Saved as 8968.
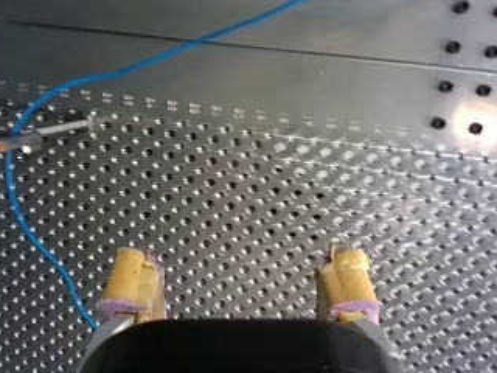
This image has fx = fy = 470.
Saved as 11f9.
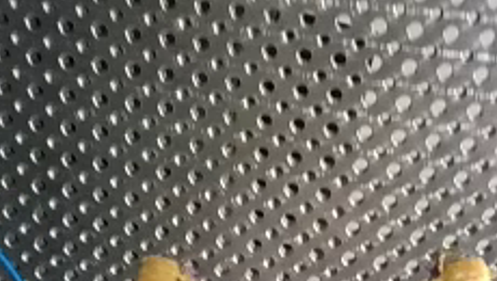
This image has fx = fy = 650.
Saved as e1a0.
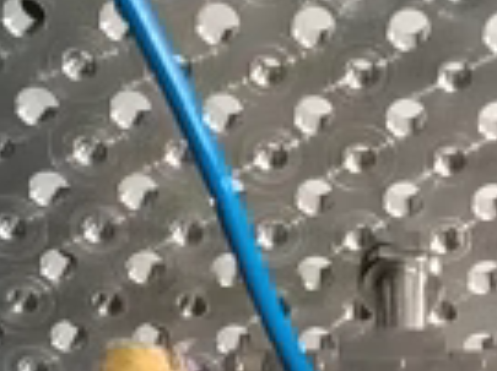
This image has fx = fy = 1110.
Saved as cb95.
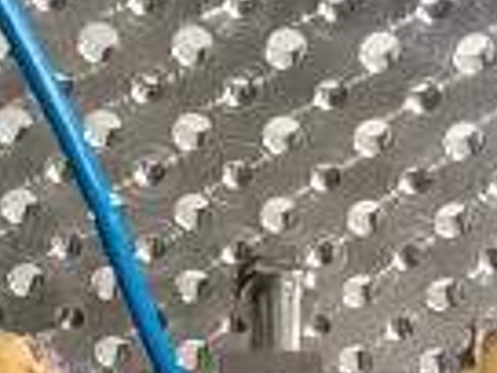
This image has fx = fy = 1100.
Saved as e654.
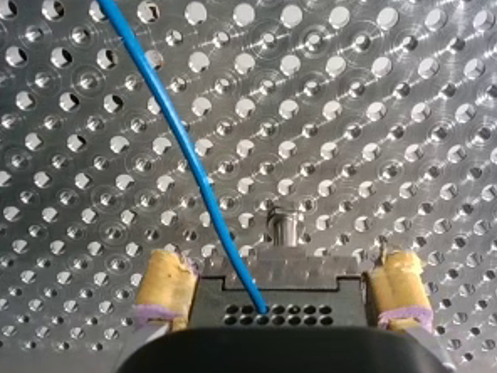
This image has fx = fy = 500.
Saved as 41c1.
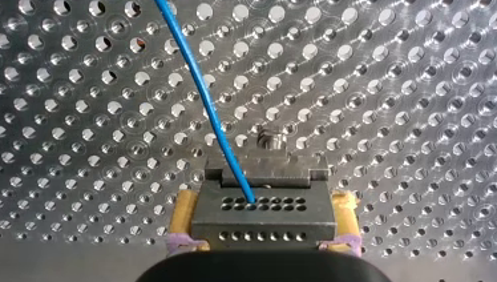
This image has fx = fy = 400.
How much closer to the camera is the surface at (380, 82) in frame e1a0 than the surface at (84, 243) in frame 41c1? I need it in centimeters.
7.7
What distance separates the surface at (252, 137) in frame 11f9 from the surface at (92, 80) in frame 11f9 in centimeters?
10.0
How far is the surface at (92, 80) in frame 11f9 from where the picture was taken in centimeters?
40.2
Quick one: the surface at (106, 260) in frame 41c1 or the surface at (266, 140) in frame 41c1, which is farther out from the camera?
surface at (106, 260) in frame 41c1
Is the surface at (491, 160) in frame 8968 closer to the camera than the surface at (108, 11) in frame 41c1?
no
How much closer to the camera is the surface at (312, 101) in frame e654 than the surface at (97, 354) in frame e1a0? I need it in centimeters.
4.8
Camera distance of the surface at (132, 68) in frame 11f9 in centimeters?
39.8
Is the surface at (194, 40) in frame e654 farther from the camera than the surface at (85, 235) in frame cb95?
no
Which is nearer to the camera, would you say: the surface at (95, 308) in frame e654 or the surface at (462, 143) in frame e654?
surface at (462, 143) in frame e654
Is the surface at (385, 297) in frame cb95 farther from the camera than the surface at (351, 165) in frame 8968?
no
